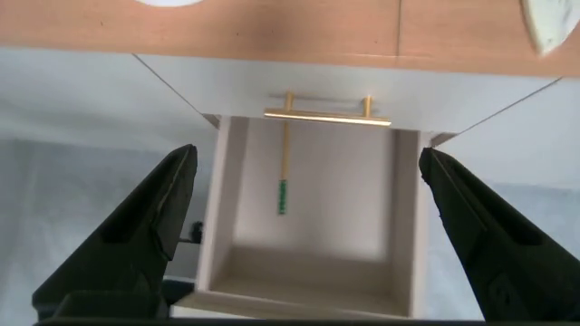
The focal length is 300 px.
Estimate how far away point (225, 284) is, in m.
0.512
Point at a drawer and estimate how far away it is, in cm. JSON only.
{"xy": [323, 262], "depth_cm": 58.3}
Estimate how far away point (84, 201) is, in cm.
104.8
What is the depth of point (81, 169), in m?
1.054
